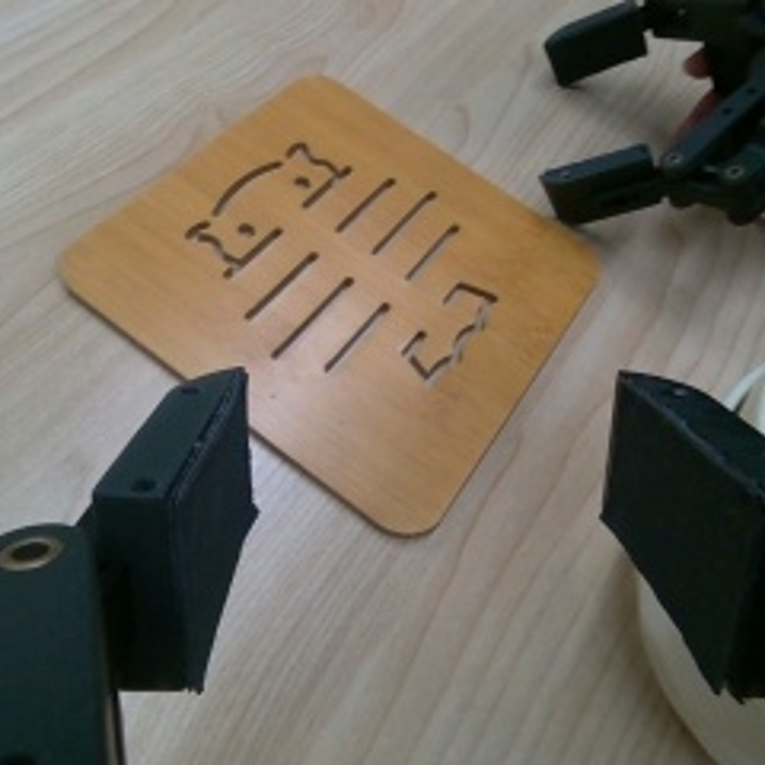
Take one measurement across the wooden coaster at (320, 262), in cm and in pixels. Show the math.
Real span ≈ 13.9 cm
Edge pixels: (186, 163), (513, 408)
Apparent span = √((513 - 186)² + (408 - 163)²) = 409 px
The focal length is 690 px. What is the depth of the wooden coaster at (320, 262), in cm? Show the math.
Distance = focal length · real span / apparent span = 690 · 13.9 / 409 = 23.4 cm
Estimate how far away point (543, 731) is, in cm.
17.9
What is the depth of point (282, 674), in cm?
17.2
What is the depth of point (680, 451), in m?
0.084
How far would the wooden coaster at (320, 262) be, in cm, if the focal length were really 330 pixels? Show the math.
Distance = focal length · real span / apparent span = 330 · 13.9 / 409 = 11.2 cm
